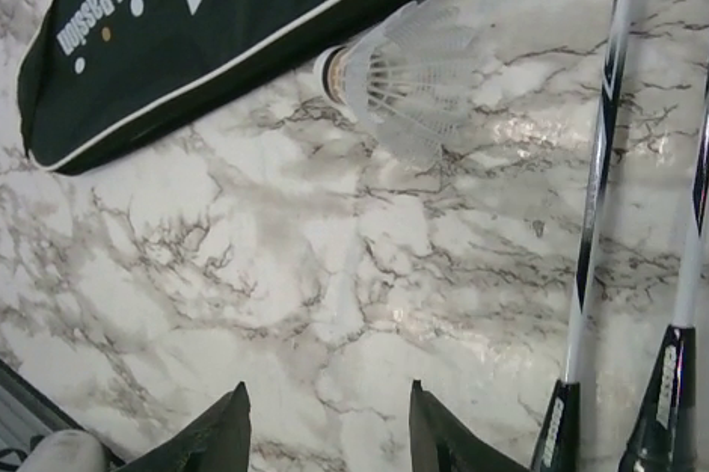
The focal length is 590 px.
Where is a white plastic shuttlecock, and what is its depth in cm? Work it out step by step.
Location: (403, 77)
Endpoints: (362, 124), (455, 23)
Apparent size = √((455 − 362)² + (124 − 23)²) = 137 px
Physical size ≈ 6.3 cm
Distance from the camera = focal length × physical size ÷ apparent size = 590 × 6.3 ÷ 137 = 27.1 cm
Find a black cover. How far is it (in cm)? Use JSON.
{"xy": [159, 67], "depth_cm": 37.1}
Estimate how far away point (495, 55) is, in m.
0.254
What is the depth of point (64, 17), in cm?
42.0
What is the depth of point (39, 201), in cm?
53.1
